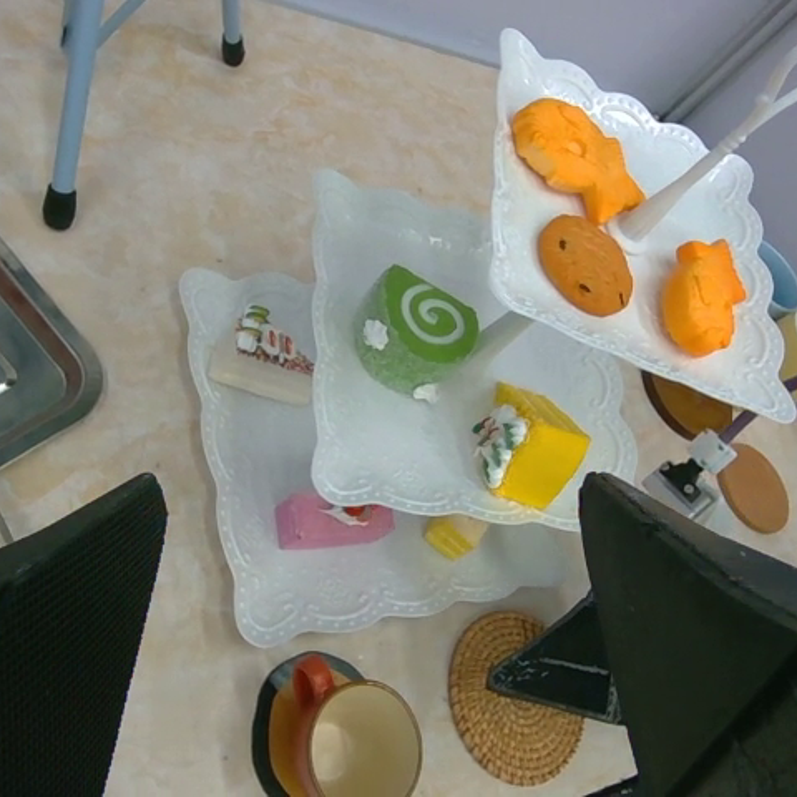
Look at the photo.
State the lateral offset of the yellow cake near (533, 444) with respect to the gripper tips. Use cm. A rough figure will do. Right by 8 cm
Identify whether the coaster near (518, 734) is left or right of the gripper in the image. Right
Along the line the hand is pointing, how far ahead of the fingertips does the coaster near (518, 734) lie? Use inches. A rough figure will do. 2 in
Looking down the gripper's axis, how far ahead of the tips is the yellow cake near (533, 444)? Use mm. 122 mm
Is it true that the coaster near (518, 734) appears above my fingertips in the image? No
